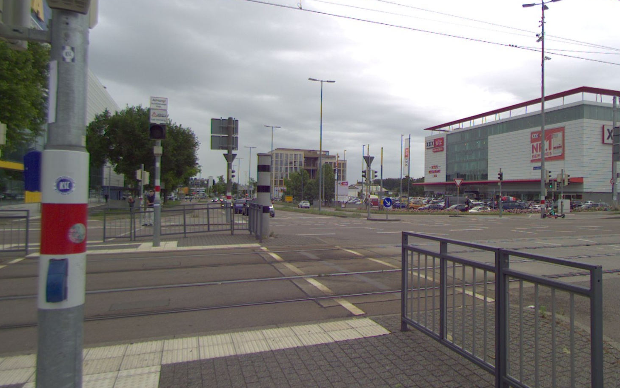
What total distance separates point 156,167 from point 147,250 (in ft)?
115

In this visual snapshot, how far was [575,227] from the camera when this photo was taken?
1453cm

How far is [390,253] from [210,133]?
64.4 feet

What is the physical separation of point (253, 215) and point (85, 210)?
10.6 m

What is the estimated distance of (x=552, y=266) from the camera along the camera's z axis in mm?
7387

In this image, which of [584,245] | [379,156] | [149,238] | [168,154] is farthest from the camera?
[379,156]

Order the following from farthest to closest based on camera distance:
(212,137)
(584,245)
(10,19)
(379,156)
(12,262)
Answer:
(379,156) > (212,137) > (584,245) > (12,262) > (10,19)

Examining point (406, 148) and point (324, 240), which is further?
point (406, 148)

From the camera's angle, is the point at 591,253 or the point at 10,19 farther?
the point at 591,253

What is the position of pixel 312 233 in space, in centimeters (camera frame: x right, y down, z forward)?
(9, 123, 1380)

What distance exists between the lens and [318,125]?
39532mm

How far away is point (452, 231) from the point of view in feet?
45.3

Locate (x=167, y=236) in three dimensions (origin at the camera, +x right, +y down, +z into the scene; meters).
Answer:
(-4.15, 1.19, 12.87)

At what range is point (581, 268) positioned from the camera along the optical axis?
7274 mm

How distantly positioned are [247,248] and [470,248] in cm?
530

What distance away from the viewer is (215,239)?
471 inches

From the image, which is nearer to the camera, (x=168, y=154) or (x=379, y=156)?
(x=168, y=154)

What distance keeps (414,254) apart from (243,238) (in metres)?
5.04

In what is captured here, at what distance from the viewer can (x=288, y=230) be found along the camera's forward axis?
15065mm

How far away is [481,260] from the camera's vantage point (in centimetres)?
823

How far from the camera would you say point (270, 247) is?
10.3m

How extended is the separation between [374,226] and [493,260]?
8.61m

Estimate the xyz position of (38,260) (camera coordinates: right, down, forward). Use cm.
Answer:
(-526, 122, 876)
